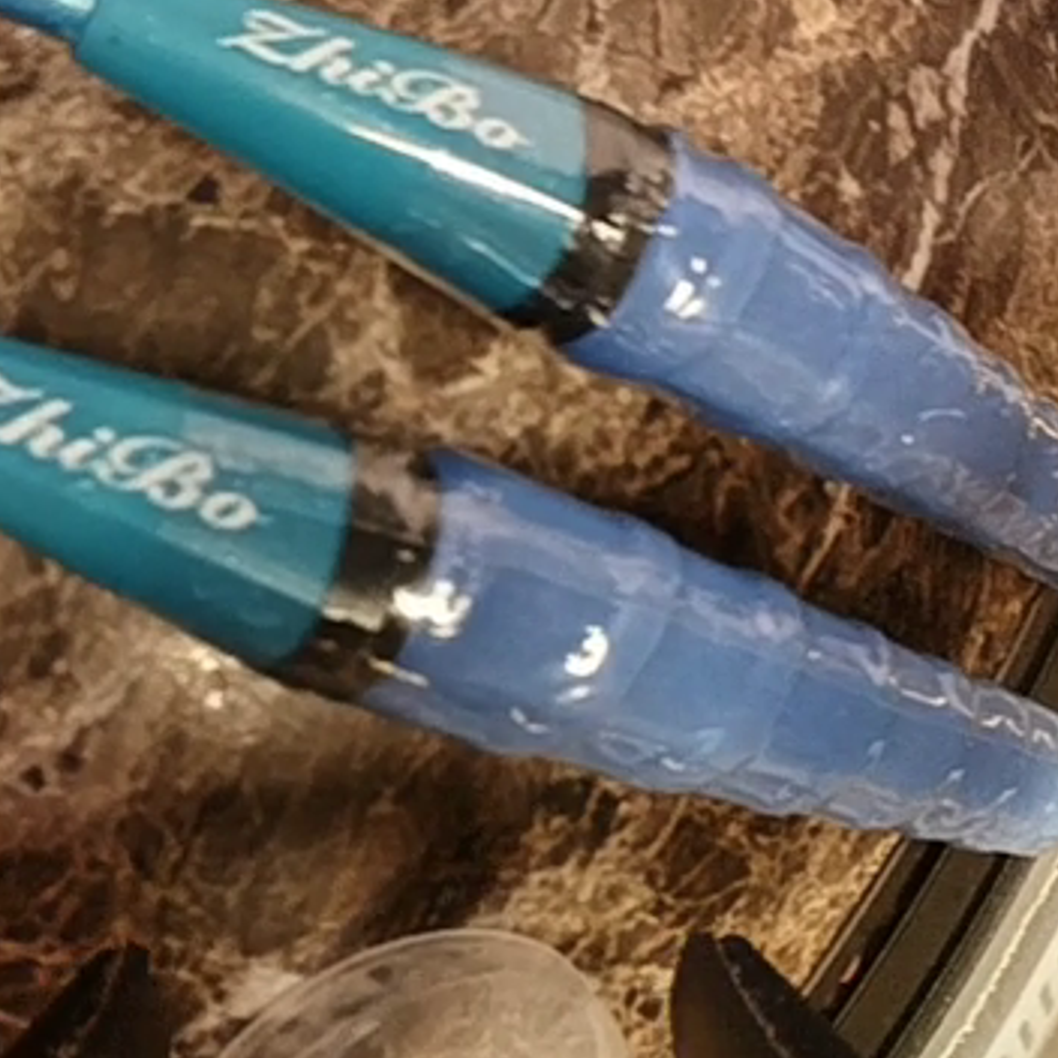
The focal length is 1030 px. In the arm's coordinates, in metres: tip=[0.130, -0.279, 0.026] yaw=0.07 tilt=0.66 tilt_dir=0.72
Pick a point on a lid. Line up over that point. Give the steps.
Lid: at (461, 1047)
Going straight down, the gripper lands at: (343, 929)
Offset right in the image ≈ 0.015 m
Offset up in the image ≈ -0.023 m
Image right, in the arm's axes = (cos(yaw), sin(yaw)) = (cos(0.07), sin(0.07)) = (0.998, 0.070)
Image up, in the arm's axes = (-sin(yaw), cos(yaw)) = (-0.070, 0.998)
Move = offset right · image right + offset up · image up = 0.015 · (0.998, 0.070) + (-0.023) · (-0.070, 0.998) = (0.017, -0.022) m
Goal = tip + move = (0.130, -0.279) + (0.017, -0.022) = (0.147, -0.301) m
Length of the move = √(0.017² + (-0.022)²) = 0.028 m
Lined up before moving (within 0.02 m)? 0.028 ≥ 0.02, so no
